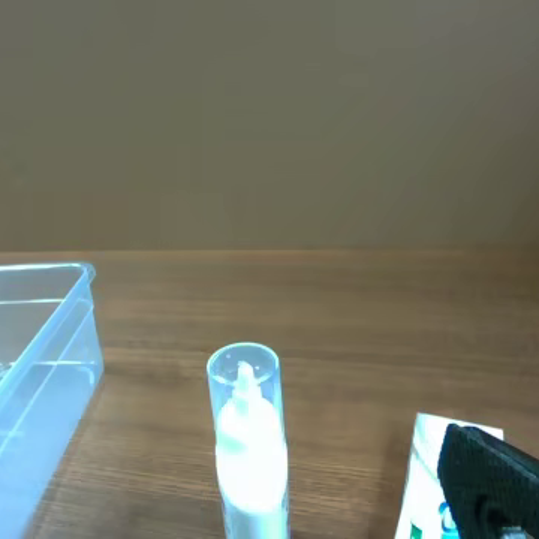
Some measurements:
**Question:** Suppose a robot drags the container at <0, 334> a little to the left. Relative to the image, is that away from the centre or toward the centre?
**Answer:** Away from the centre

**Question:** With columns numbered from the right edge, is the column shift that would bring the container at <0, 334> to the centre negative or positive?
**Answer:** Negative

